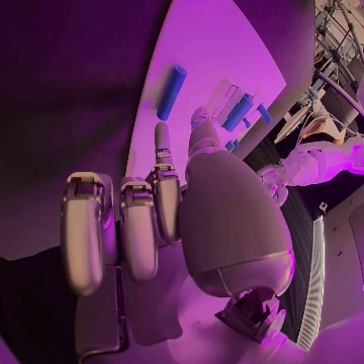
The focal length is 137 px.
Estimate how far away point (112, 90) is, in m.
0.10
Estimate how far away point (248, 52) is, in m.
0.15
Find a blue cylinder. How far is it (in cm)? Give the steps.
Pixel: (172, 91)
Edges: (159, 118), (180, 67)
Size in pixels = √((180 − 159)² + (118 − 67)²) = 55 px
Actual size ≈ 4.8 cm
Distance from the camera = focal length × actual size / size in pixels = 137 × 4.8 / 55 = 12.0 cm
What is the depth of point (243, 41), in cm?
13.3
